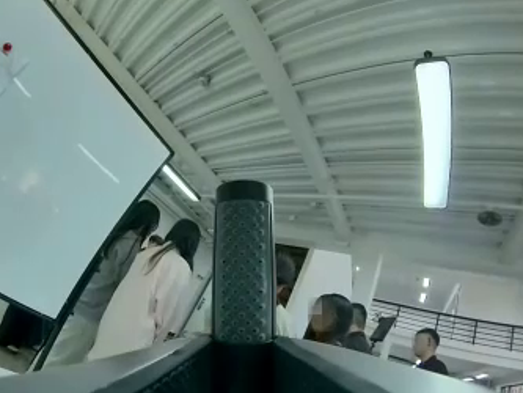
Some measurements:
the dark textured handle len: 0.070 m
object width the dark textured handle: 0.026 m
